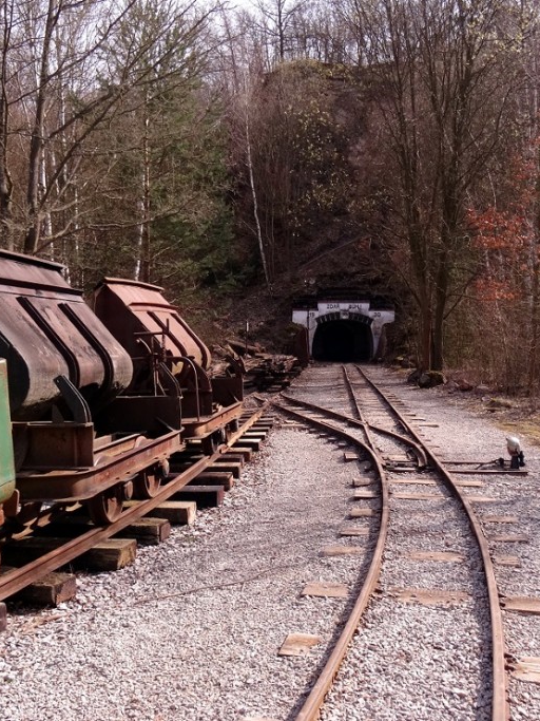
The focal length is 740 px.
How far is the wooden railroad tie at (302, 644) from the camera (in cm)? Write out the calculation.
Opposite edges: (277, 654), (320, 637)
Actual span ≈ 27.9 cm
Apparent span = √((320 - 277)² + (654 - 637)²) = 46 px
Distance = focal length · actual span / apparent span = 740 · 27.9 / 46 = 448.8 cm
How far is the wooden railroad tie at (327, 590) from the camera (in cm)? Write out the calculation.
Opposite edges: (302, 589), (348, 591)
Actual span ≈ 32.9 cm
Apparent span = √((348 - 302)² + (591 - 589)²) = 46 px
Distance = focal length · actual span / apparent span = 740 · 32.9 / 46 = 529.3 cm
